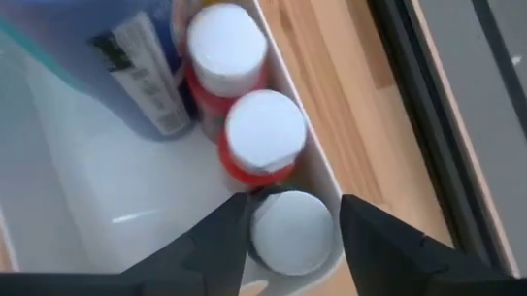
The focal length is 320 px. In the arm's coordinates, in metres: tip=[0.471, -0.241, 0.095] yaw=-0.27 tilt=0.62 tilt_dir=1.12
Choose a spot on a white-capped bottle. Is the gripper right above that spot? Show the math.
White-capped bottle: at (291, 232)
Where the gripper would land: (299, 221)
Gap right in the picture ≈ -0.004 m
Gap up in the picture ≈ -0.003 m
Picture right, in the arm's axes = (cos(yaw), sin(yaw)) = (cos(-0.27), sin(-0.27)) = (0.964, -0.267)
Picture up, in the arm's axes = (-sin(yaw), cos(yaw)) = (0.267, 0.964)
Move = gap right * picture right + gap up * picture up = -0.004 * (0.964, -0.267) + (-0.003) * (0.267, 0.964) = (-0.005, -0.002) m
New position = tip + move = (0.471, -0.241) + (-0.005, -0.002) = (0.466, -0.243) m
Distance to move = sqrt((-0.005)^2 + (-0.002)^2) = 0.005 m
Lined up (within 0.02 m)? 0.005 < 0.02, so yes
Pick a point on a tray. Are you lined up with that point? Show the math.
Tray: at (117, 201)
Where the gripper would land: (299, 221)
Gap right in the picture ≈ -0.092 m
Gap up in the picture ≈ 0.019 m
Picture right, in the arm's axes = (cos(yaw), sin(yaw)) = (cos(-0.27), sin(-0.27)) = (0.964, -0.267)
Picture up, in the arm's axes = (-sin(yaw), cos(yaw)) = (0.267, 0.964)
Move = gap right * picture right + gap up * picture up = -0.092 * (0.964, -0.267) + 0.019 * (0.267, 0.964) = (-0.084, 0.043) m
New position = tip + move = (0.471, -0.241) + (-0.084, 0.043) = (0.387, -0.198) m
Distance to move = sqrt((-0.084)^2 + 0.043^2) = 0.094 m
Lined up (within 0.02 m)? 0.094 >= 0.02, so no
